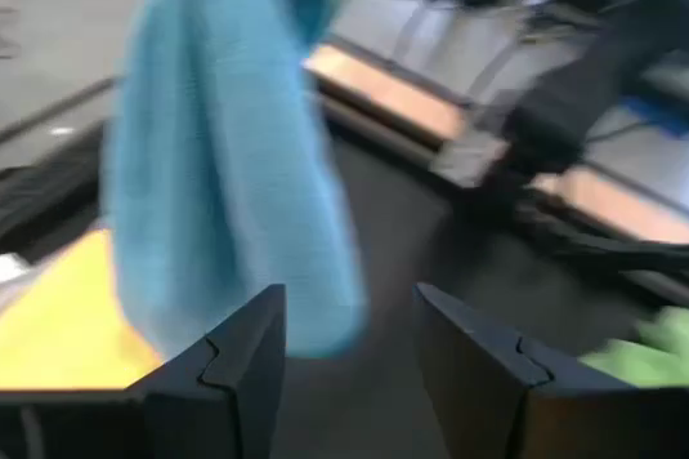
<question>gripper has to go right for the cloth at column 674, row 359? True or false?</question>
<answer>true</answer>
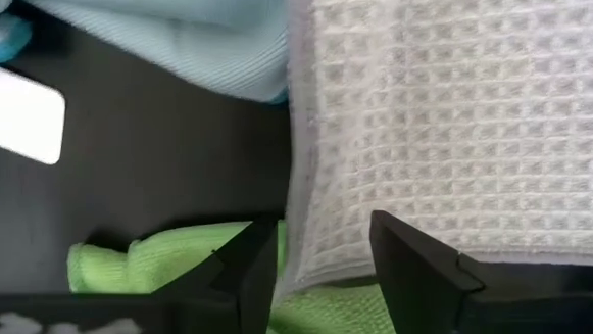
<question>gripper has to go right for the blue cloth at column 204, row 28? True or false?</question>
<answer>false</answer>
